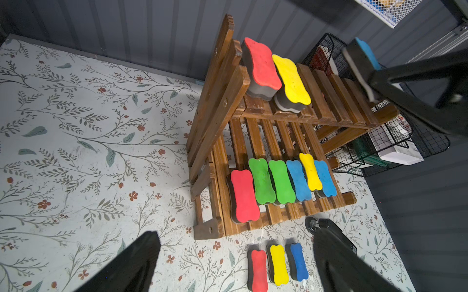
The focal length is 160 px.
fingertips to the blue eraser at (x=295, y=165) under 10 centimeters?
no

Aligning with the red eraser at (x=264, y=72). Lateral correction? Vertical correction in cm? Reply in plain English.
About 3.2 centimeters to the right and 7.5 centimeters up.

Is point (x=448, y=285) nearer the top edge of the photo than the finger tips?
No.

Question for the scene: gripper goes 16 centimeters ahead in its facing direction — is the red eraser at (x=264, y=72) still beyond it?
no

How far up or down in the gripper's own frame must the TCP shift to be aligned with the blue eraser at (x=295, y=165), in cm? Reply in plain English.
The TCP, moving up or down in the gripper frame to center on the blue eraser at (x=295, y=165), needs to go 7.6 centimeters down.

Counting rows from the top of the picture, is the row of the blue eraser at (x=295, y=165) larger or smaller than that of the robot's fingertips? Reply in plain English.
The row number is smaller for the blue eraser at (x=295, y=165).

